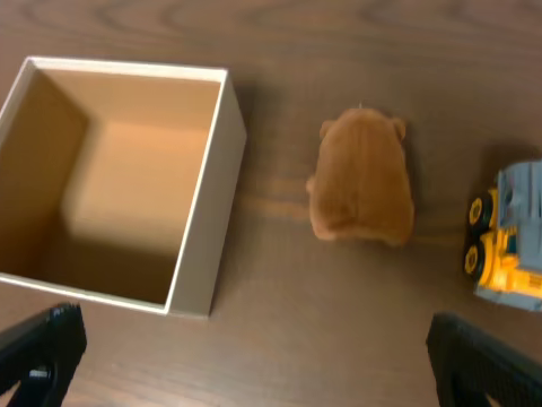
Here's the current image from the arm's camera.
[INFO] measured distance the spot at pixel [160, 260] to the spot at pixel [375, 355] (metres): 0.204
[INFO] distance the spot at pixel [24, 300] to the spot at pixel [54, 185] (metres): 0.114
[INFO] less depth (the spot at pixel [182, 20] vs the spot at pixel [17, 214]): spot at pixel [17, 214]
